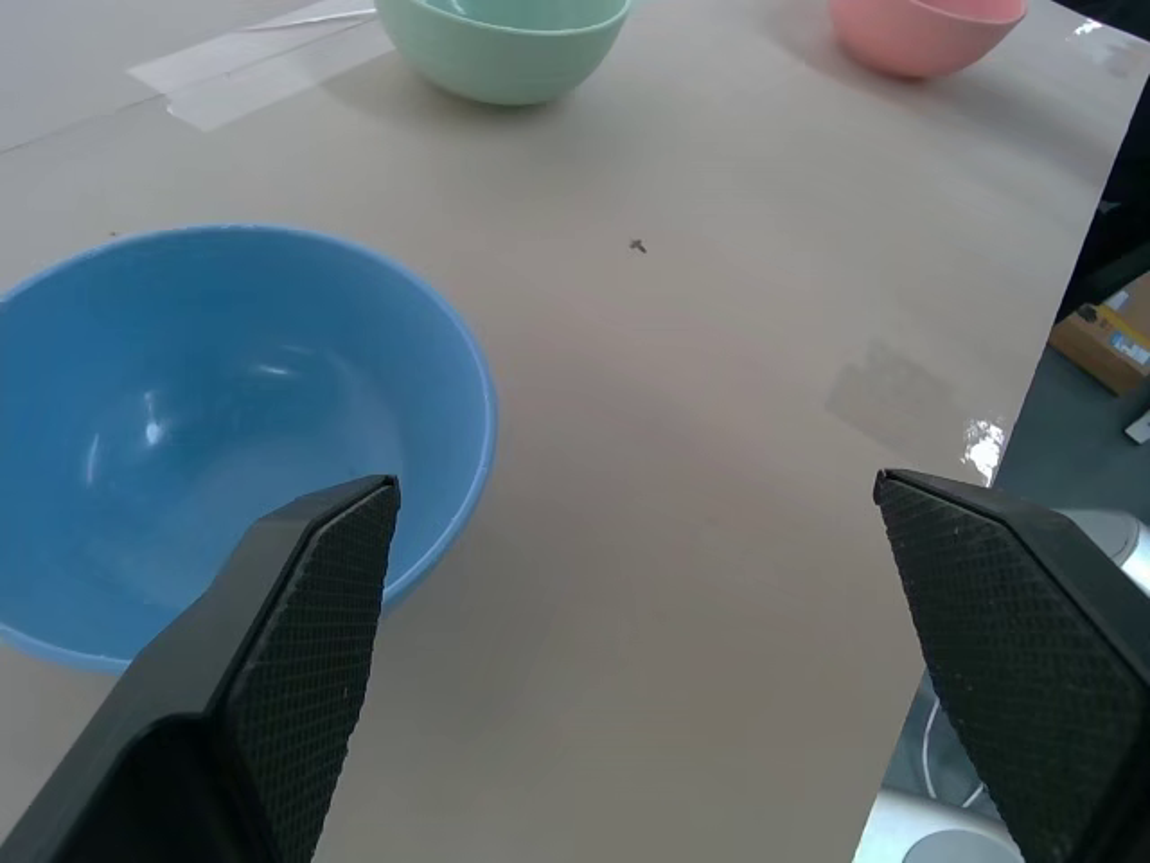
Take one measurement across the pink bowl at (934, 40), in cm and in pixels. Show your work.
Physical size ≈ 10.2 cm
Opposite edges: (838, 40), (1001, 40)
Apparent size = 1001 - 838 = 163 px
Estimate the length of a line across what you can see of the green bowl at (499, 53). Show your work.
Physical size ≈ 10.0 cm
Opposite edges: (401, 53), (606, 53)
Apparent size = 606 - 401 = 205 px
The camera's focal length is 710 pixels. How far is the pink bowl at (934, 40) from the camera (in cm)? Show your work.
Depth = focal length × physical size / apparent size = 710 × 10.2 / 163 = 44.4 cm
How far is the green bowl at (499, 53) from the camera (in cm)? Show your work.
Depth = focal length × physical size / apparent size = 710 × 10.0 / 205 = 34.6 cm
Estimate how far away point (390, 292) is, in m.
0.201
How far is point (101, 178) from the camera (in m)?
0.284
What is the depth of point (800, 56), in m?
0.460
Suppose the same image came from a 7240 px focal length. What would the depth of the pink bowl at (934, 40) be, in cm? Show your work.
Depth = focal length × physical size / apparent size = 7240 × 10.2 / 163 = 453.1 cm
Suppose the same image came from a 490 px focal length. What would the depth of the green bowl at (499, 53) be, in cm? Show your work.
Depth = focal length × physical size / apparent size = 490 × 10.0 / 205 = 23.9 cm
